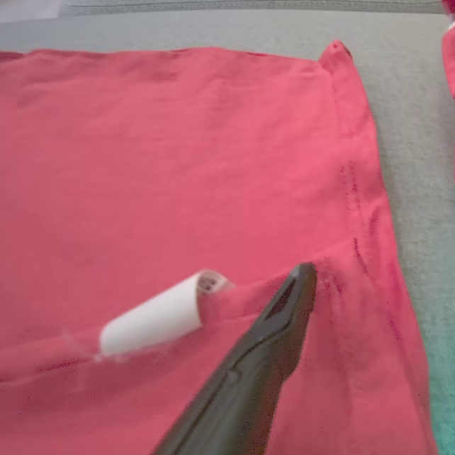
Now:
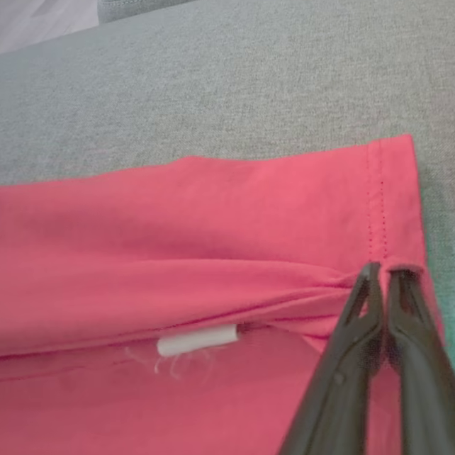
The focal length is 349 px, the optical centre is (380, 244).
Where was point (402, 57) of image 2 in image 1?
[374, 63]
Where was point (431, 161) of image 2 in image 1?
[402, 128]
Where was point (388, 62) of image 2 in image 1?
[363, 64]
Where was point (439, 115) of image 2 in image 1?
[407, 100]
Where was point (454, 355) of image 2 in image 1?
[430, 252]
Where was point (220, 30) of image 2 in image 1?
[210, 27]
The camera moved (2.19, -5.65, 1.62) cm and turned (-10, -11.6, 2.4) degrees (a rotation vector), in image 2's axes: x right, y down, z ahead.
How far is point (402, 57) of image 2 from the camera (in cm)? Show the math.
Match in image 1: (374, 63)
Lens distortion: small
Without the rotation = (374, 63) rotated by (10, 11.6, -2.4) degrees = (439, -28)
Parallax in y = -28 - 57 = -85 px
Pixels from centre = -28 - 244 = -272 px
Depth = (focal length * move down - pixels from centre * move ahead) / parallax = (349 * (-5.65) - (-272) * 1.62) / (-85) = (-1971.85 - (-440.64)) / (-85) = -1531.21 / (-85) = 18.0 cm
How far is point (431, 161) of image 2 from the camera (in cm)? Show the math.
Match in image 1: (402, 128)
Lens distortion: small
Without the rotation = (402, 128) rotated by (10, 11.6, -2.4) degrees = (473, 47)
Parallax in y = 47 - 161 = -114 px
Pixels from centre = 47 - 244 = -197 px
Depth = (focal length * move down - pixels from centre * move ahead) / parallax = (349 * (-5.65) - (-197) * 1.62) / (-114) = (-1971.85 - (-319.14)) / (-114) = -1652.71 / (-114) = 14.5 cm
